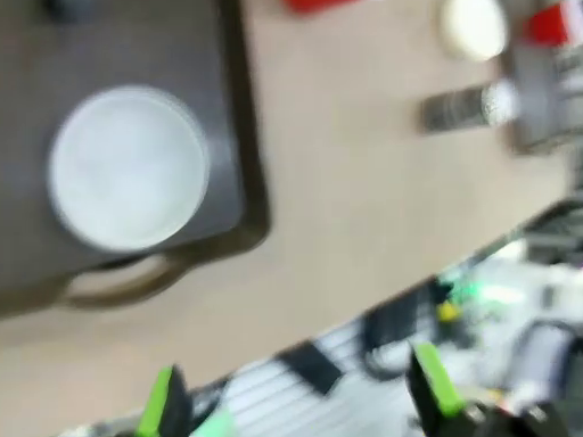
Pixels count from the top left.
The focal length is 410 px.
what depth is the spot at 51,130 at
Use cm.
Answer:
around 28.7 cm
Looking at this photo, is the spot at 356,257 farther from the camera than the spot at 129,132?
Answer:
yes
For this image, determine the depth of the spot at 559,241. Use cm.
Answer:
around 214.8 cm
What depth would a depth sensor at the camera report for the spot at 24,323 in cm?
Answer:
around 28.2 cm
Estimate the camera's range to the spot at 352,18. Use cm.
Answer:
around 44.7 cm
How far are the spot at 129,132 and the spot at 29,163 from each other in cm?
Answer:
around 8.8 cm
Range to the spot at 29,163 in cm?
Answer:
around 27.9 cm
